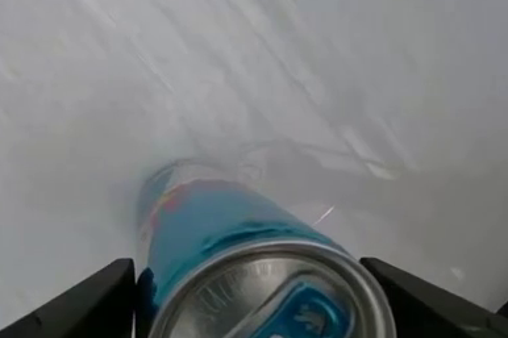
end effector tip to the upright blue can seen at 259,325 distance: 1 inch
